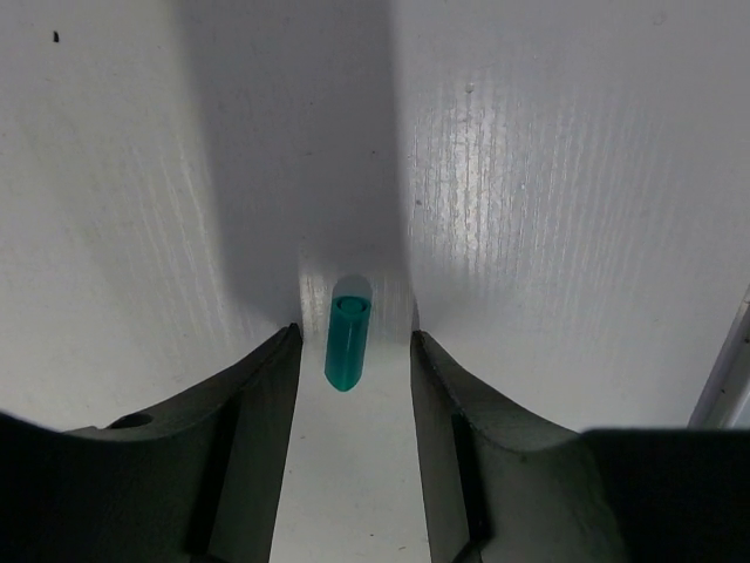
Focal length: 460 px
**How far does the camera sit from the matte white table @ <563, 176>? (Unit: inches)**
4.9 inches

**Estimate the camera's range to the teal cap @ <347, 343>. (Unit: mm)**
141 millimeters

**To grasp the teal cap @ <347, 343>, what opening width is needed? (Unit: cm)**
1.2 centimeters

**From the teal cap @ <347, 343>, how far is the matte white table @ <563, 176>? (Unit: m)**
0.078 meters

